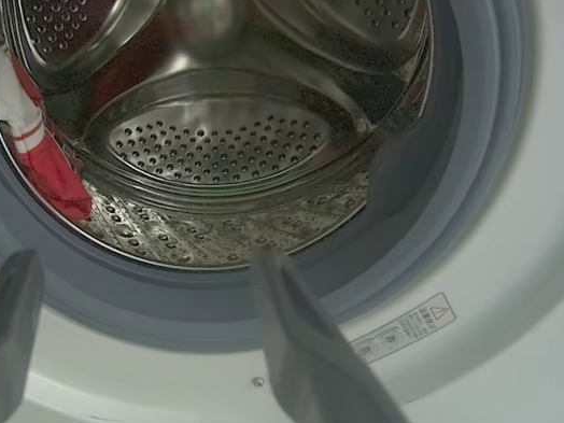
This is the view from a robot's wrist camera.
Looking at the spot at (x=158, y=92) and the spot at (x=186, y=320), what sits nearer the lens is the spot at (x=186, y=320).
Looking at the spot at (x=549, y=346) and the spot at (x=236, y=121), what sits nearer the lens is the spot at (x=549, y=346).
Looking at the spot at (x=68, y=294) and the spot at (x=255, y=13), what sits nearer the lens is the spot at (x=68, y=294).
